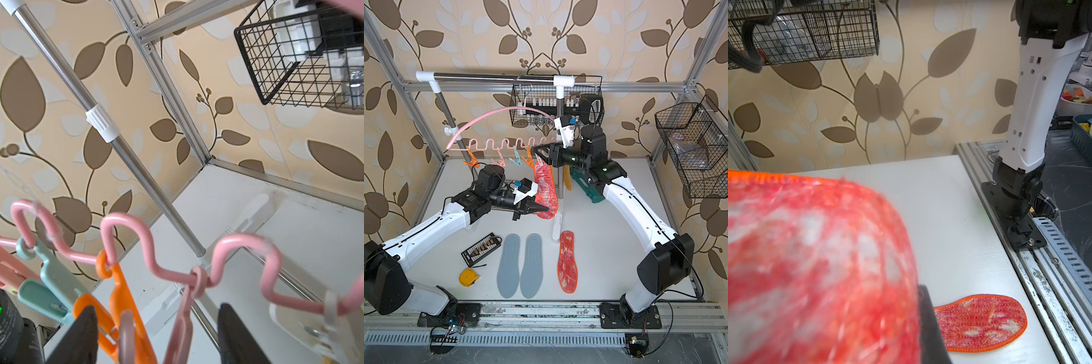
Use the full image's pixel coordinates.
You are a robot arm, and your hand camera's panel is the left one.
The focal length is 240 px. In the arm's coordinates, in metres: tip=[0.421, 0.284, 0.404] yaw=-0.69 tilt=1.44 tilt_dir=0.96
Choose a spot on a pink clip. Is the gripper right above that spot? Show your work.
Pink clip: pixel (179, 340)
Spot straight below the gripper: (156, 320)
Error right in the picture ≈ 0.007 m
Error up in the picture ≈ -0.007 m
Picture right, in the arm's axes = (cos(yaw), sin(yaw)) = (cos(-0.69), sin(-0.69)) = (0.771, -0.637)
Picture up, in the arm's axes = (-sin(yaw), cos(yaw)) = (0.637, 0.771)
Move = error right × picture right + error up × picture up = 0.007 × (0.771, -0.637) + (-0.007) × (0.637, 0.771) = (0.001, -0.010) m
Target = tip + move = (0.421, 0.284) + (0.001, -0.010) = (0.422, 0.274) m
Distance to move = √(0.001² + (-0.010)²) = 0.010 m
Lined up (within 0.02 m)? 0.010 < 0.02, so yes
